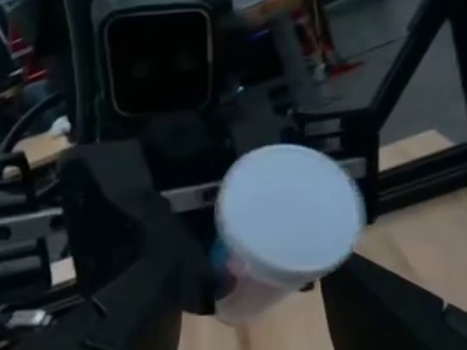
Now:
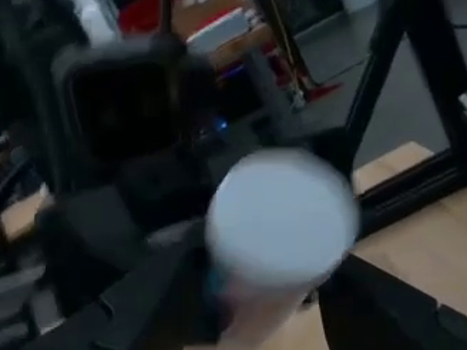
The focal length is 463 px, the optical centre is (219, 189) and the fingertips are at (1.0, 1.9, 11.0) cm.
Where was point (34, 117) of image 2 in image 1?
[70, 56]
